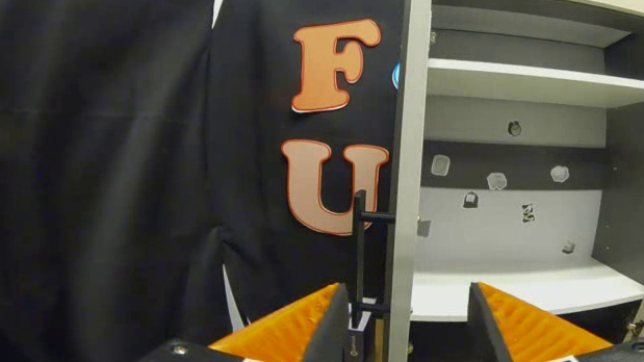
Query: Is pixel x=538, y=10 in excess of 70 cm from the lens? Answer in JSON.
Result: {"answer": false}
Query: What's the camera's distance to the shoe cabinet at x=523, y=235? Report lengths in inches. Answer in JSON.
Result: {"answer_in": 25.1}
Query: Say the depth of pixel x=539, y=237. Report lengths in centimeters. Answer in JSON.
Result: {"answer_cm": 62.9}
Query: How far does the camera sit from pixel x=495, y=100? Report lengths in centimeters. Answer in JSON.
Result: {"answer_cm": 59.9}
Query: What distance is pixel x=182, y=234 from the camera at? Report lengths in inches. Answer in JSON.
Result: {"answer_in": 38.9}
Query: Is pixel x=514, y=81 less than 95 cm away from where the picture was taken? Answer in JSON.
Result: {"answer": true}
